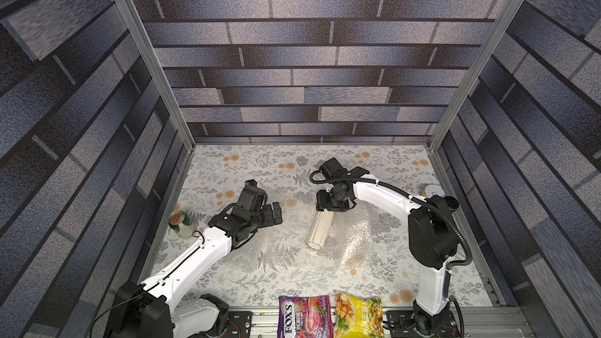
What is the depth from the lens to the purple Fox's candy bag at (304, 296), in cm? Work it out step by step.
Real span: about 16.5 cm
Edge pixels: (278, 296), (331, 296)
Apparent span = 331 - 278 = 53 px
Focal length: about 250 px
Depth = focal length * real span / apparent span = 250 * 16.5 / 53 = 77.8 cm
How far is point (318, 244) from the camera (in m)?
0.864
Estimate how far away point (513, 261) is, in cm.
80.7
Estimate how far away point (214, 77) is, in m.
1.001
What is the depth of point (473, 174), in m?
0.993
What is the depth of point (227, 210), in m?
0.651
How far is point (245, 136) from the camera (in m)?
1.243
